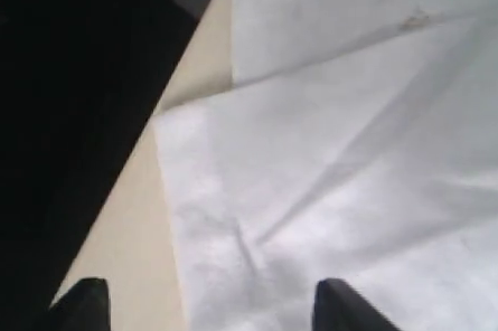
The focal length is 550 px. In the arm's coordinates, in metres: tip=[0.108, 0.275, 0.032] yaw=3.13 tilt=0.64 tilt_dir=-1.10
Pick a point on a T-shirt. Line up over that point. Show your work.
T-shirt: at (379, 166)
Going straight down, the gripper lands at: (254, 304)
Offset right in the image ≈ 0.037 m
Offset up in the image ≈ 0.041 m
Image right, in the arm's axes = (cos(yaw), sin(yaw)) = (cos(3.13), sin(3.13)) = (-1.000, 0.012)
Image up, in the arm's axes = (-sin(yaw), cos(yaw)) = (-0.012, -1.000)
Move = offset right · image right + offset up · image up = 0.037 · (-1.000, 0.012) + 0.041 · (-0.012, -1.000) = (-0.037, -0.041) m
New position = tip + move = (0.108, 0.275) + (-0.037, -0.041) = (0.071, 0.234) m
Distance to move = √((-0.037)² + (-0.041)²) = 0.055 m
Already lined up (within 0.02 m)? 0.055 ≥ 0.02, so no
